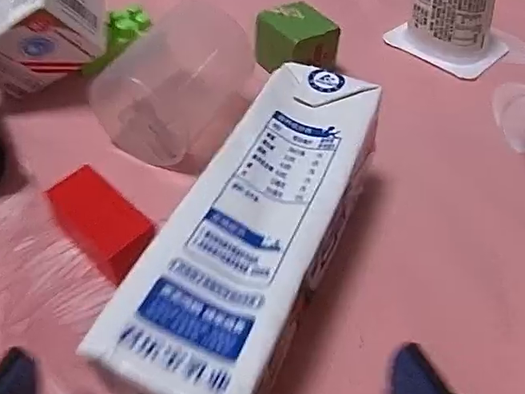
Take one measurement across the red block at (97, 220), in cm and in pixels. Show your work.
Actual size ≈ 2.4 cm
Opposite edges: (76, 245), (122, 194)
Apparent size = √((122 − 76)² + (245 − 194)²) = 69 px
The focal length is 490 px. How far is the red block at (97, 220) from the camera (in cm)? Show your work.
Depth = focal length × actual size ÷ apparent size = 490 × 2.4 ÷ 69 = 17.0 cm
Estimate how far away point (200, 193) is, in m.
0.124
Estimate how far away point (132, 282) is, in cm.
10.8
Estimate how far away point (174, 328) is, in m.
0.103
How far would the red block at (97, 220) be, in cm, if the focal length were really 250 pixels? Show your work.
Depth = focal length × actual size ÷ apparent size = 250 × 2.4 ÷ 69 = 8.7 cm
